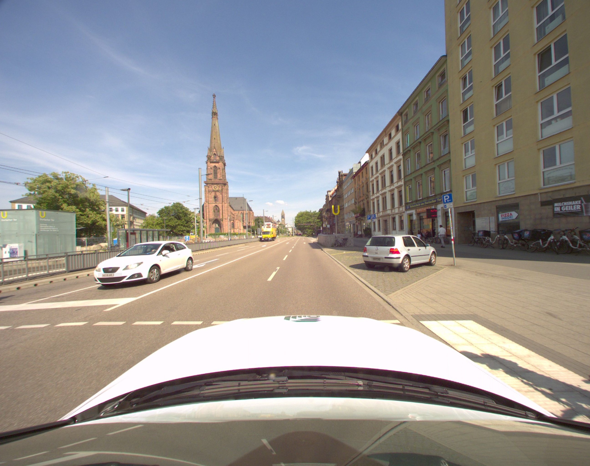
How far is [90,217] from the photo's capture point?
62550mm

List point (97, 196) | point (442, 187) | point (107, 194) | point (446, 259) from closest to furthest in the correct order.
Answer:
point (446, 259) → point (442, 187) → point (107, 194) → point (97, 196)

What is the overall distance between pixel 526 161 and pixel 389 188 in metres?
21.0

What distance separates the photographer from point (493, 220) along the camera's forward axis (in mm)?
15729

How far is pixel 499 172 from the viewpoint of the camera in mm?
15254

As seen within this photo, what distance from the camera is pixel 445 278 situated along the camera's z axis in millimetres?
6921

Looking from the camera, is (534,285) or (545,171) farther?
(545,171)

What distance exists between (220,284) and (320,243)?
77.9 feet

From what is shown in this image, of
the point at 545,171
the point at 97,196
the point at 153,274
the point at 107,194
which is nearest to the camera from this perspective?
the point at 153,274

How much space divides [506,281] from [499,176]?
42.3 ft

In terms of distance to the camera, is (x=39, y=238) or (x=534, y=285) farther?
(x=39, y=238)

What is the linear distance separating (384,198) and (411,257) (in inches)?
1162

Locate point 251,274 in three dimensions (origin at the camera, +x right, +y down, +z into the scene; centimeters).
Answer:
(-183, 161, 848)

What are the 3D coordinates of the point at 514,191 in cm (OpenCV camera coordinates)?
(1379, -252, 1411)

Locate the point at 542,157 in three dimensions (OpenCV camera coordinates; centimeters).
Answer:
(1376, -416, 1250)

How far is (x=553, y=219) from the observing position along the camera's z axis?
11977mm

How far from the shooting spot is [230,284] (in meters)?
6.73

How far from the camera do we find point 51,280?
8.95 meters

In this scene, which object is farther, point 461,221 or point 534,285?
point 461,221

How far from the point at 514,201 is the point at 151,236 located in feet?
128

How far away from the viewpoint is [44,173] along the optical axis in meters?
59.0

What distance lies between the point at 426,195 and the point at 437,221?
11.4ft

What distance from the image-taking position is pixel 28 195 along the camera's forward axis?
56.8 meters
